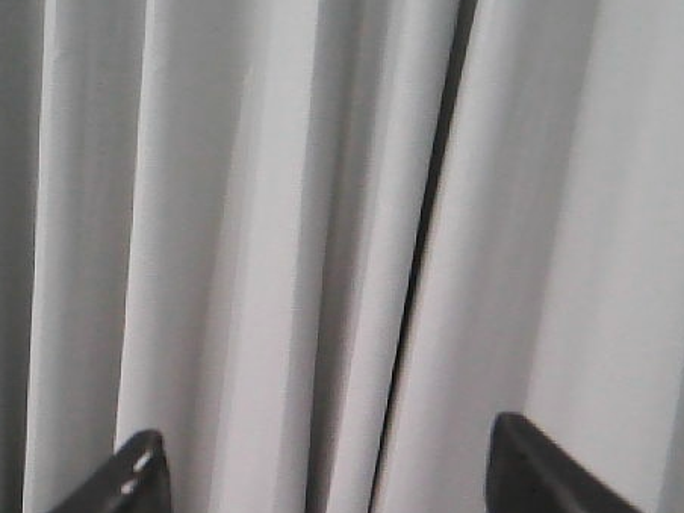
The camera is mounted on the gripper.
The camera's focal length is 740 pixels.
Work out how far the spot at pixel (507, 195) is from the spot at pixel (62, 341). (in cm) The 3D distance between the spot at pixel (507, 195) and the spot at pixel (62, 341) comes to 42.3cm.
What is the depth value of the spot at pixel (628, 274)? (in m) The camera is separated from the spot at pixel (628, 274) by 0.611m.
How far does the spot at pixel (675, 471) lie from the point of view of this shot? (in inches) The depth of the spot at pixel (675, 471) is 24.6in.
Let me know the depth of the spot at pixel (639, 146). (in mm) The range from the camera to the spot at pixel (639, 146) is 597mm.
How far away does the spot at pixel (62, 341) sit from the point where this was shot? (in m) Measured from the camera, the spot at pixel (62, 341) is 0.690m away.
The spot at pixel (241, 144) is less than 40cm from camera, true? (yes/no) no
